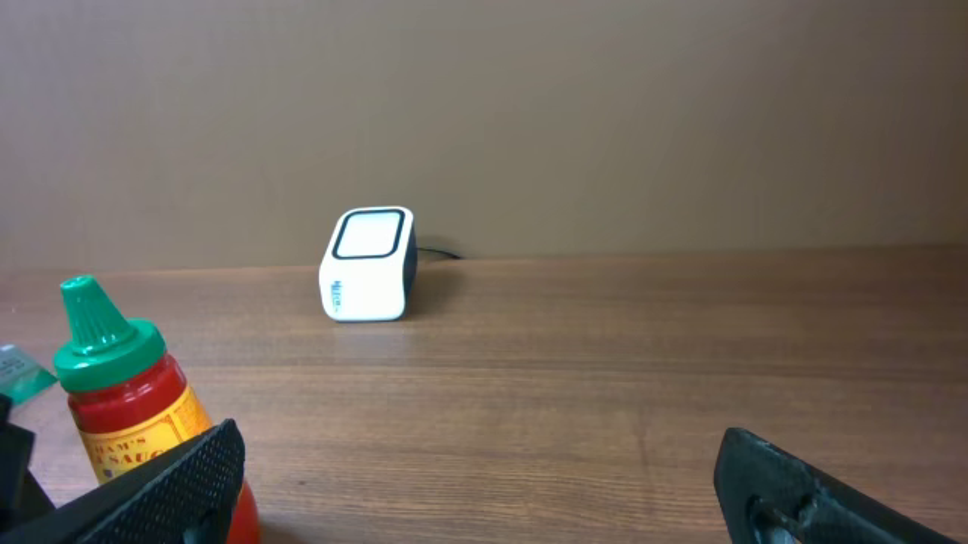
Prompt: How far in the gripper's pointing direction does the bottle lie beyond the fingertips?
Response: ~93 mm

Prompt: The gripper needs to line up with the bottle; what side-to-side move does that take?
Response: left by 148 mm

